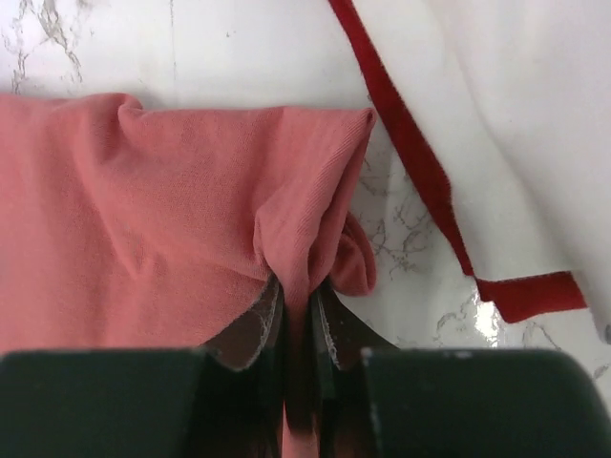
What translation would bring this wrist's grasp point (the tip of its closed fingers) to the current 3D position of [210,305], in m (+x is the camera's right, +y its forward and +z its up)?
(-0.037, 0.005, -0.011)

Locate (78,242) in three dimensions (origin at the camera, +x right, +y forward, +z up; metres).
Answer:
(-0.102, 0.168, -0.006)

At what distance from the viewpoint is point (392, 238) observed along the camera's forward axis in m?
0.14

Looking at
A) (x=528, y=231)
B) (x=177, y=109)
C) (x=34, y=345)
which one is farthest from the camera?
(x=34, y=345)

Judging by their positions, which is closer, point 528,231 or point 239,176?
point 528,231

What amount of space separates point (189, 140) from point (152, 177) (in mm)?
22

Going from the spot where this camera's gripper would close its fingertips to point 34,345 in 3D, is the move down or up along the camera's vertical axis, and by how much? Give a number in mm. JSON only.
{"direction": "down", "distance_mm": 36}

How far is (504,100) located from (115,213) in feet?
0.49

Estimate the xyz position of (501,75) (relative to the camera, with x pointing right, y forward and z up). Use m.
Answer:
(0.041, 0.077, 0.032)

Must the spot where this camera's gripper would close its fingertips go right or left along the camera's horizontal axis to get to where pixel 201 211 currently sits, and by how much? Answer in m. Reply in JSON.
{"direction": "left", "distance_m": 0.038}

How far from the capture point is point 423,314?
0.472 feet

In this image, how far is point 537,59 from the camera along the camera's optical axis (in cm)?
7.1

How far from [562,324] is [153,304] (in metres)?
0.16

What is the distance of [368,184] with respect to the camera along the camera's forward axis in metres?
0.14

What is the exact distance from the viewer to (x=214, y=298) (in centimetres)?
15.3

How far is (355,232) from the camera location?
143 mm

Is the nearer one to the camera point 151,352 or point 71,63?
point 151,352

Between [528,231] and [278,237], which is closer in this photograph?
[528,231]

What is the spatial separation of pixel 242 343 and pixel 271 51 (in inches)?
4.76

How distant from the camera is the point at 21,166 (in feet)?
0.57

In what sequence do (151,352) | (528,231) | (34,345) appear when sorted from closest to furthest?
(151,352), (528,231), (34,345)

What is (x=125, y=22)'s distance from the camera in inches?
6.79

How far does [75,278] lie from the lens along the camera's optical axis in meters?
0.17

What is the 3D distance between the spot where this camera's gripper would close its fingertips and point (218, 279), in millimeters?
33

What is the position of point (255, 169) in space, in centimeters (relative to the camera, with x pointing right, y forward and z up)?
(-1.9, 14.6, 2.4)

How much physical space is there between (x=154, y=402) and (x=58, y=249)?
0.563 ft

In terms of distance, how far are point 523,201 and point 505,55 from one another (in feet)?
0.10
